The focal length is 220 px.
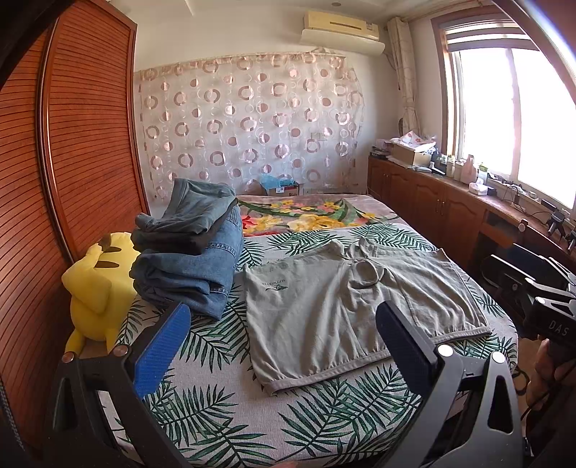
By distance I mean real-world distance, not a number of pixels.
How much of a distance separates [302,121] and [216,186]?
181.8cm

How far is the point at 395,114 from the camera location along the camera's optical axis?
75.38 inches

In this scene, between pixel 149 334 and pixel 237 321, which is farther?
pixel 237 321

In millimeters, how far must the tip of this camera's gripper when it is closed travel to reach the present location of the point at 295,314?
185

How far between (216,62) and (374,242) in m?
2.13

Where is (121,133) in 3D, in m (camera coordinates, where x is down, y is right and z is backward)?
(-0.589, -0.859, -0.849)

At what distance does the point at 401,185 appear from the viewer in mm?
1698

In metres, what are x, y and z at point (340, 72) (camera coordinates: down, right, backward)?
(-1.691, 0.577, -1.673)

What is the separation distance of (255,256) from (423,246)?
393 mm

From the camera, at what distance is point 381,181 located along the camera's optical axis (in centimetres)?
199.7

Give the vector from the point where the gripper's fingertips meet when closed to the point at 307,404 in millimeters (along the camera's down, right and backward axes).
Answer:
(134, 27, -58)

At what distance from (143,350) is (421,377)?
0.10 m

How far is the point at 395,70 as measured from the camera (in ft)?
5.38

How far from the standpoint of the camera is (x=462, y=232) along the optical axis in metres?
1.11

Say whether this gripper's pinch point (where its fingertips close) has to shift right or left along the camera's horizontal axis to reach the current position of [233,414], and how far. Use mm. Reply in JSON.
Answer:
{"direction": "left", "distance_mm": 50}

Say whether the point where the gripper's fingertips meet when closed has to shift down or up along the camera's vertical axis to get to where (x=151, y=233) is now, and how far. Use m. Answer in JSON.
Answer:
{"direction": "up", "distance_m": 0.050}

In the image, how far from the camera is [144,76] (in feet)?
4.57

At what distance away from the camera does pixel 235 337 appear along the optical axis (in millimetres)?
274

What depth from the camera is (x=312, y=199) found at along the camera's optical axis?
1.54 m

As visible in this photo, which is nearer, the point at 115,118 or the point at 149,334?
the point at 149,334

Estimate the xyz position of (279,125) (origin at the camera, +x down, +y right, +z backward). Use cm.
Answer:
(-110.7, -2.8, -189.5)

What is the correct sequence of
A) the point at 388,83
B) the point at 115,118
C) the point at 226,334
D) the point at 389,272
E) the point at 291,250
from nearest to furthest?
1. the point at 226,334
2. the point at 389,272
3. the point at 291,250
4. the point at 115,118
5. the point at 388,83

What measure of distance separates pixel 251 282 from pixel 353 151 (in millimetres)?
2122

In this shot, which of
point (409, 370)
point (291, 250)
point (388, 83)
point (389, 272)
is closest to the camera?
point (409, 370)

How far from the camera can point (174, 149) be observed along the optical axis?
1819 mm

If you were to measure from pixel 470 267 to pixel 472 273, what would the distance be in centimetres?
7.7

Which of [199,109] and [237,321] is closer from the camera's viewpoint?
[237,321]
